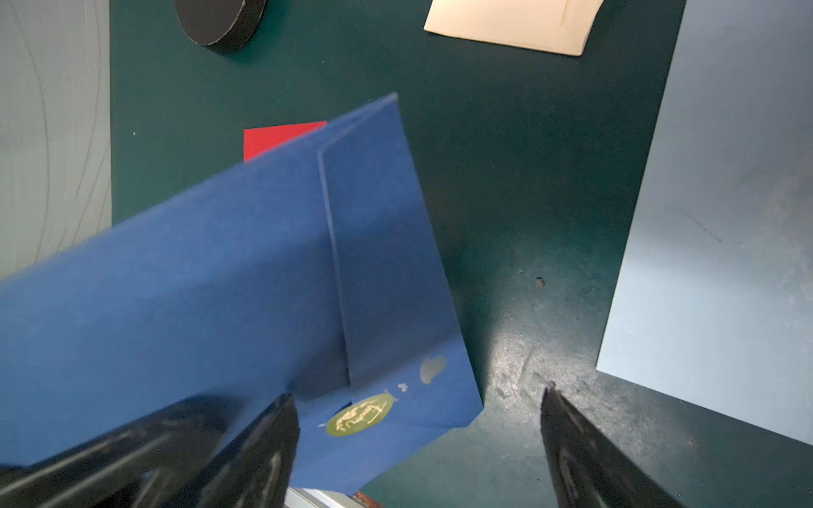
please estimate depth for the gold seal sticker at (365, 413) approx. 5.5in
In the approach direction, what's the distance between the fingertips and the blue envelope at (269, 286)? approx. 0.2in
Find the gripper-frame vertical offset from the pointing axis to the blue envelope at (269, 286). up 1.7in
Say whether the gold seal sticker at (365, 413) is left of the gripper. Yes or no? yes
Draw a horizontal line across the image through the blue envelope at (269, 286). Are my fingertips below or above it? below
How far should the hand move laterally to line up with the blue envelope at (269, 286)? left 1.6in
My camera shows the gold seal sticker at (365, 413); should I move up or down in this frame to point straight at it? down
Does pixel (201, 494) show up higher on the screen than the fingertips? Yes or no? no
